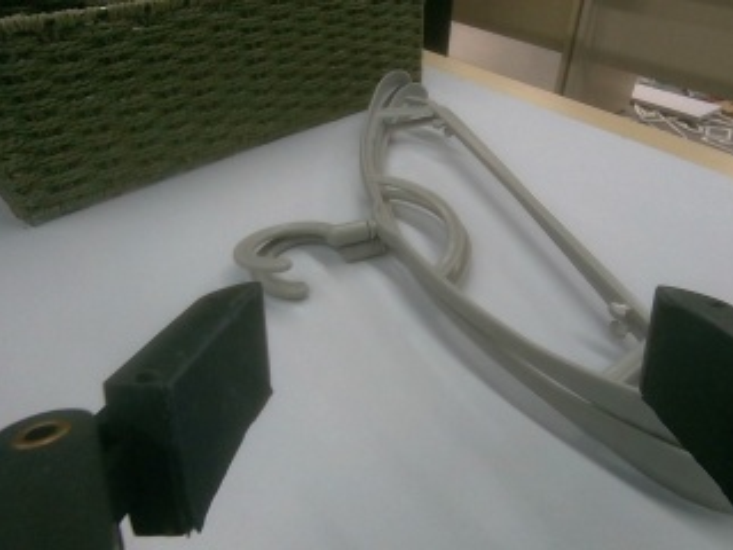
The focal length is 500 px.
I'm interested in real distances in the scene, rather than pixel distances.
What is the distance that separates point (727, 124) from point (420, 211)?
2.26 meters

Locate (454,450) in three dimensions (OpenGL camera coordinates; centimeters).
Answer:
(3.9, -7.6, -21.4)

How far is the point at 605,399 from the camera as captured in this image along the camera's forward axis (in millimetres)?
195

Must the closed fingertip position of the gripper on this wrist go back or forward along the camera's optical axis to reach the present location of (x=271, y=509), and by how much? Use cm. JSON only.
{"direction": "forward", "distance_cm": 8.8}

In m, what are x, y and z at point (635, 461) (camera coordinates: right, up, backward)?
(0.111, -0.077, -0.196)

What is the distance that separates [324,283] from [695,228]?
0.26 meters

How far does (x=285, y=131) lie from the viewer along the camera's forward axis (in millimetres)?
444

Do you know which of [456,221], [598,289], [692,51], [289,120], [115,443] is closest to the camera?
[115,443]

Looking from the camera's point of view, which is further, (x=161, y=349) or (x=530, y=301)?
(x=530, y=301)

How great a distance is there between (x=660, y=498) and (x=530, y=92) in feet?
1.63

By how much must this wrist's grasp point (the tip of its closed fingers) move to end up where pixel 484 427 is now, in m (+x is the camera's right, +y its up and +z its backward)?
(0.035, -0.062, -0.110)

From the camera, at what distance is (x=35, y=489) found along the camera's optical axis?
5.5cm

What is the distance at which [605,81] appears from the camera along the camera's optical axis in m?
1.89

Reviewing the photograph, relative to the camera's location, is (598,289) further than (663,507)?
Yes

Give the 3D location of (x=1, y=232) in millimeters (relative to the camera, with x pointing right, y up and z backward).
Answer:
(-241, 28, -350)

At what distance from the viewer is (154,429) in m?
0.07

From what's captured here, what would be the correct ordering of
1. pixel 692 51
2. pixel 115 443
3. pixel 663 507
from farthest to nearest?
pixel 692 51 → pixel 663 507 → pixel 115 443

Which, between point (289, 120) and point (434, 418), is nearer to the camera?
point (434, 418)

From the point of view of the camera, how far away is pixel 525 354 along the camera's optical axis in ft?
0.72

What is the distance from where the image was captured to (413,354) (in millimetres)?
256

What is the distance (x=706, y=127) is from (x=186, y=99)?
2.26m

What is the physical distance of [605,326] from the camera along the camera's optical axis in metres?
0.27

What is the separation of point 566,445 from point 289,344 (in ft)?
0.47

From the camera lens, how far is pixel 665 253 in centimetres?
31.1

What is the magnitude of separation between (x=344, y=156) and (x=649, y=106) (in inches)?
86.15

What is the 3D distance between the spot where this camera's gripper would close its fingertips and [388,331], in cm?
15.9

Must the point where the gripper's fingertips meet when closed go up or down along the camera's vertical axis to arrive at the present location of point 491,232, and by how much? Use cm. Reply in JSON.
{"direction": "up", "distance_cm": 3.5}
